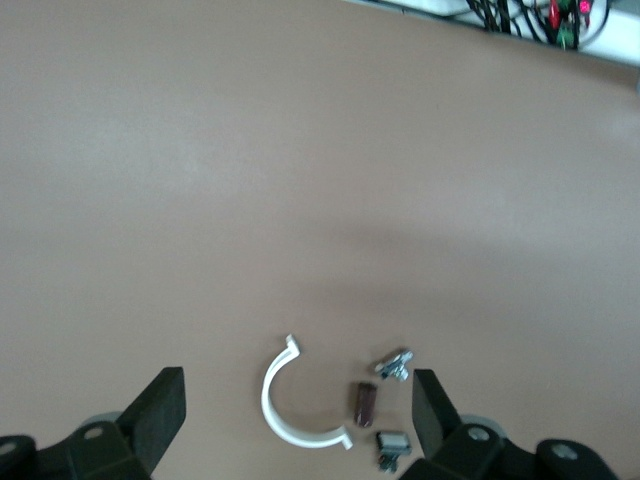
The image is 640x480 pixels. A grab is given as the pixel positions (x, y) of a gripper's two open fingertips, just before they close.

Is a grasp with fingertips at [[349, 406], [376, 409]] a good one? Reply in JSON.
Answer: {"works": true}

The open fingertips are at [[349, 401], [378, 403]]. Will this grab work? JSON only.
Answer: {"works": true}

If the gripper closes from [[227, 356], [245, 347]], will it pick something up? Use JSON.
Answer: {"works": false, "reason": "misses"}

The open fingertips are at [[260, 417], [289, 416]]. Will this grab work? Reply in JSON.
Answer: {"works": true}

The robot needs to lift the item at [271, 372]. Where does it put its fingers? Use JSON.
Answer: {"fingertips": [[264, 420], [282, 410]]}

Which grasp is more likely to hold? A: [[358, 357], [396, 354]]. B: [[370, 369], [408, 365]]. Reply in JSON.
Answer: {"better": "B", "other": "finger_hits_object"}

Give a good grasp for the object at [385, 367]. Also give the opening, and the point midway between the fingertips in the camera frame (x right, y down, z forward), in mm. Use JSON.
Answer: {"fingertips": [[387, 350], [404, 381]], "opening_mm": 59, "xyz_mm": [113, 190, 603]}

